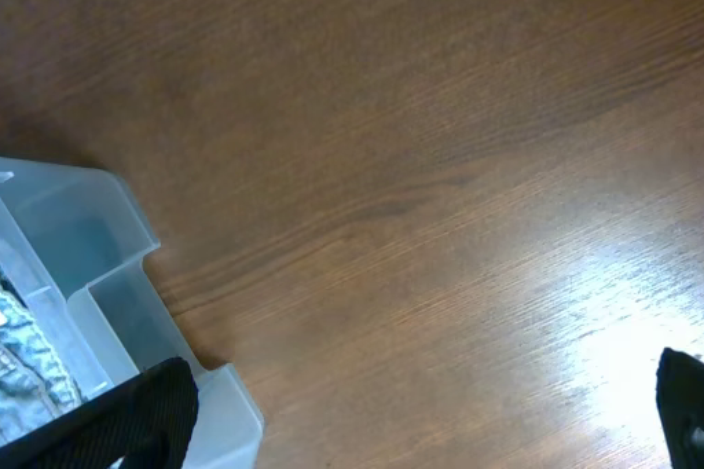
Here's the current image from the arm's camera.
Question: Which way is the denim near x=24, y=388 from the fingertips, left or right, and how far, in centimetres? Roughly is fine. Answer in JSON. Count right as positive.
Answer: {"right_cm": -21}

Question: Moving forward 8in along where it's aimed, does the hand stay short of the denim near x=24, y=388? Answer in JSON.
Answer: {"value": false}

